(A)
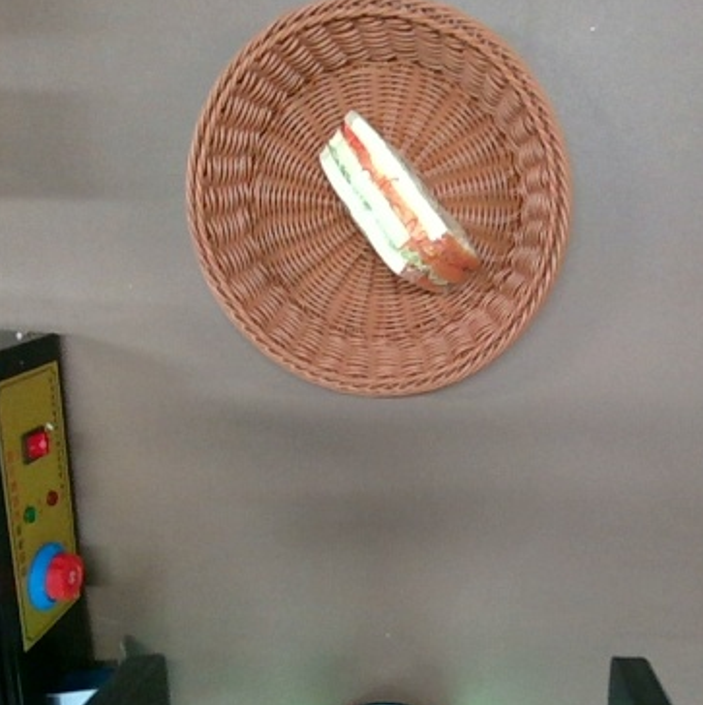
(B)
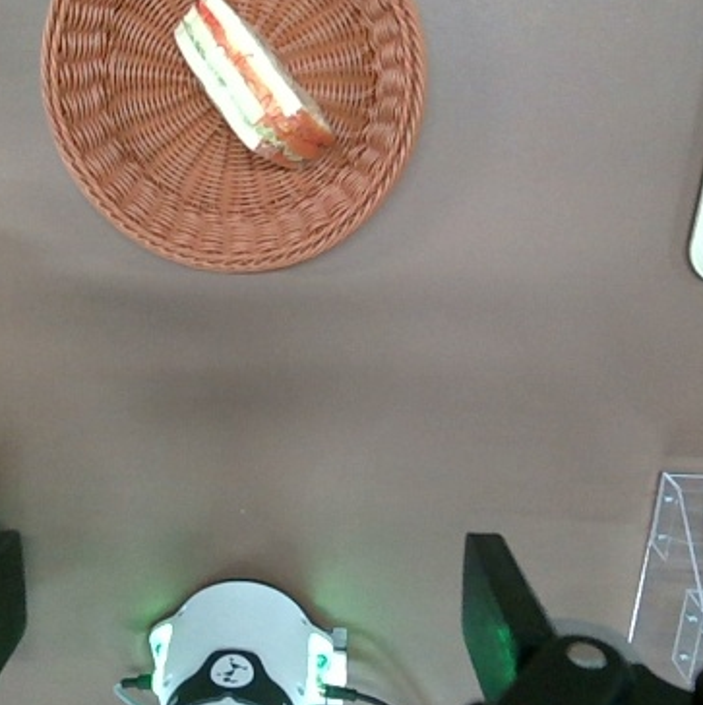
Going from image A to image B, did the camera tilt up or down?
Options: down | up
down
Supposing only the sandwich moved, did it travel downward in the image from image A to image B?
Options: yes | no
no
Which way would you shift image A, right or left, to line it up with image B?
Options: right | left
left
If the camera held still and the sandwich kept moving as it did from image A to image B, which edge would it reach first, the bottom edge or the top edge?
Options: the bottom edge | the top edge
the top edge
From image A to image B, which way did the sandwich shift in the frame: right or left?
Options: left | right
left
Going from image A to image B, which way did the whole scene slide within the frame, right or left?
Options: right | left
left
